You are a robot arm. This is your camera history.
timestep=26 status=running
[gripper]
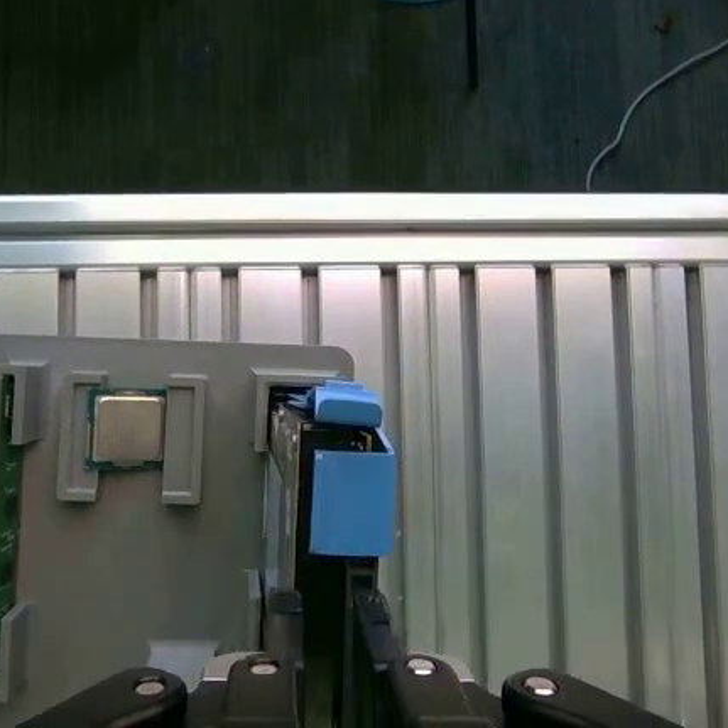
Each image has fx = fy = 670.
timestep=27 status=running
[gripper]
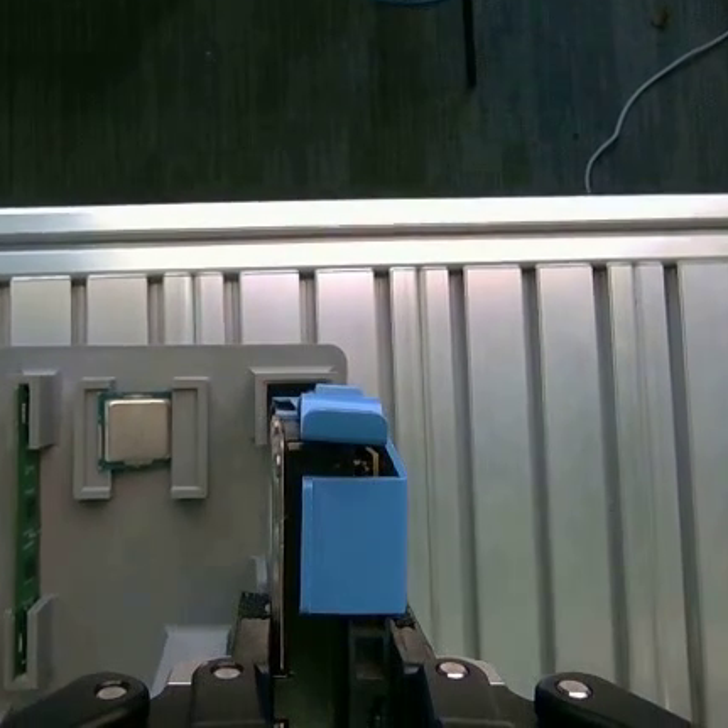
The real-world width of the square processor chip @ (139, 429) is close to 3.3 cm.
